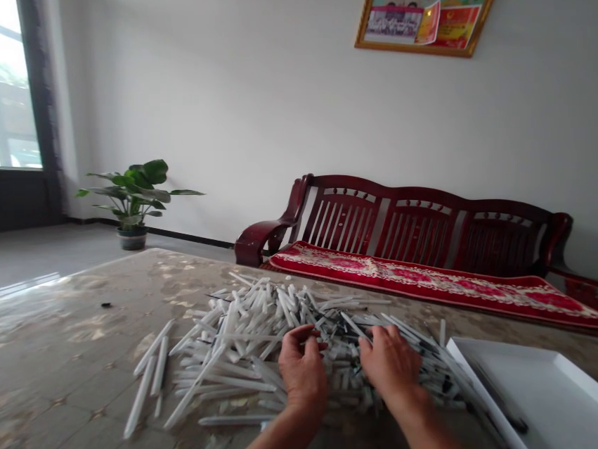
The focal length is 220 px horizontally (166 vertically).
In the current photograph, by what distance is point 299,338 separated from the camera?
1.226 ft

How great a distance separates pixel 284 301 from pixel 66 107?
2545 mm

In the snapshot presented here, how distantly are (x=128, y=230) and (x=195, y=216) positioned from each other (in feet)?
1.512

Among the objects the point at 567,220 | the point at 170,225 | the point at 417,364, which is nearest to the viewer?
the point at 417,364

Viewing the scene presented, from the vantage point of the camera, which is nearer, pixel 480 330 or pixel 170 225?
pixel 480 330

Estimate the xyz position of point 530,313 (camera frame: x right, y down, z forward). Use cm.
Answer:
(99.2, 51.1, 80.8)

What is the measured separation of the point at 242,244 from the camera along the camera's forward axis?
1040mm

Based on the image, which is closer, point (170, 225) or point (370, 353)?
point (370, 353)

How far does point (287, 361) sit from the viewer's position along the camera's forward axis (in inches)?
12.76

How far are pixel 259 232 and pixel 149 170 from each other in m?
1.204

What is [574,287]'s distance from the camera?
952mm

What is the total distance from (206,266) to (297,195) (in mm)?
903

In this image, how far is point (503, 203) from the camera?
4.087ft

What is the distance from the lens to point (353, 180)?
4.736 feet

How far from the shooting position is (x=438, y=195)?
52.06 inches

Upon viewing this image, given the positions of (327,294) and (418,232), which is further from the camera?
(418,232)

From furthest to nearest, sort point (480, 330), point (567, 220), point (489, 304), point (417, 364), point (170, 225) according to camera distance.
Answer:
1. point (170, 225)
2. point (567, 220)
3. point (489, 304)
4. point (480, 330)
5. point (417, 364)

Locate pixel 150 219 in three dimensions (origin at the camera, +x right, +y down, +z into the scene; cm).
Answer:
(-104.9, -5.1, 180.9)

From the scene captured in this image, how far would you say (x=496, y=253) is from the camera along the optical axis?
126.0cm

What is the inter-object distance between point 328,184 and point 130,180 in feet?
4.190

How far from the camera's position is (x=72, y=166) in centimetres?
215.5

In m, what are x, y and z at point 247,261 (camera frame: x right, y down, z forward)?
(-0.217, 0.217, 1.042)

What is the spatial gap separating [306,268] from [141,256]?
595 mm
